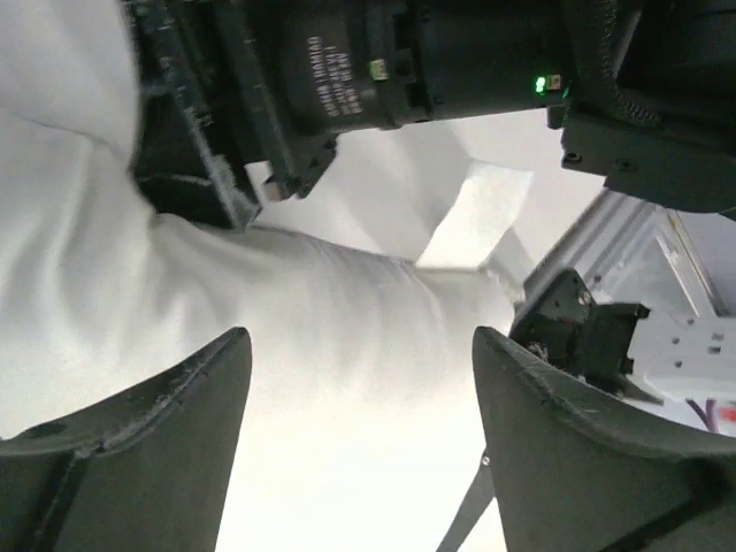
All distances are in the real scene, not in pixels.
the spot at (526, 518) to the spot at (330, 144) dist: 172 mm
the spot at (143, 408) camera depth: 85 mm
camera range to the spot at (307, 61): 178 mm
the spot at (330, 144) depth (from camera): 225 mm
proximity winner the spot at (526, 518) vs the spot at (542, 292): the spot at (526, 518)
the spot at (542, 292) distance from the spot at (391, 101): 418 mm
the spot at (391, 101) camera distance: 178 mm
